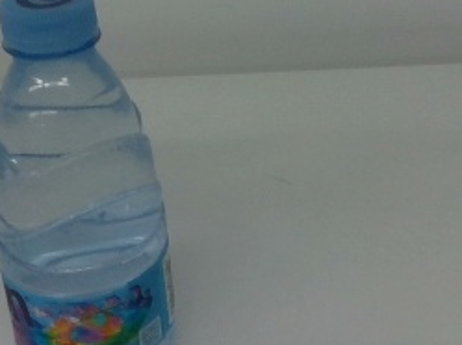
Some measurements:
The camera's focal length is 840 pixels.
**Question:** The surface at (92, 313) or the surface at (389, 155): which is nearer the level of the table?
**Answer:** The surface at (389, 155).

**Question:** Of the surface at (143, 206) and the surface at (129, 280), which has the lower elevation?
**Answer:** The surface at (129, 280).

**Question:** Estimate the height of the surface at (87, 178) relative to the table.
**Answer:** 10.1 centimeters.

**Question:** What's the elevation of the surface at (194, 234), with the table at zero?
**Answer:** 0.0 centimeters.

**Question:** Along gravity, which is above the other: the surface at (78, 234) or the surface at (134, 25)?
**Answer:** The surface at (78, 234).

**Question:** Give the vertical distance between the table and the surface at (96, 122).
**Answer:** 11.8 centimeters.

